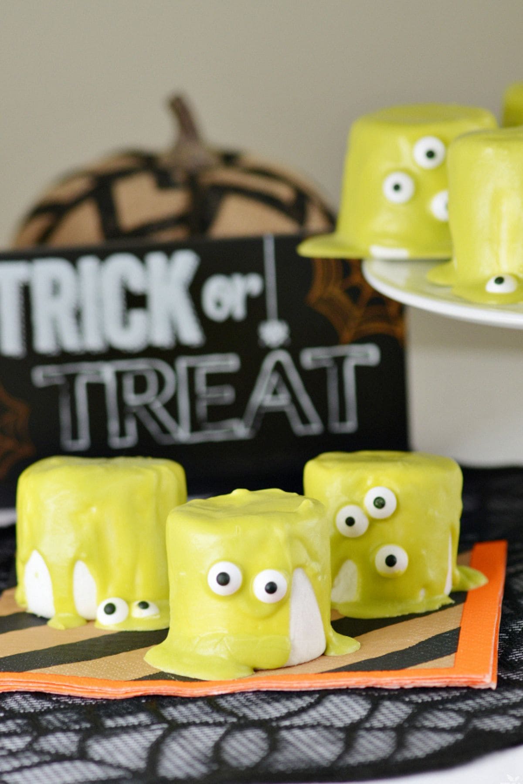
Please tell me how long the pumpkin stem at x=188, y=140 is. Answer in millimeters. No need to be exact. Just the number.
23

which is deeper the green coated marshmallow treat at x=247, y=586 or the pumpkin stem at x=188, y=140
pumpkin stem

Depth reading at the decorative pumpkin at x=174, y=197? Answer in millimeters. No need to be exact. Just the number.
481

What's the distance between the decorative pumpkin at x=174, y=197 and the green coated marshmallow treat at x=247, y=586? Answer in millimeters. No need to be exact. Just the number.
165

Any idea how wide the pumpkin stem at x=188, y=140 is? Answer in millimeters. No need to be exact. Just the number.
11

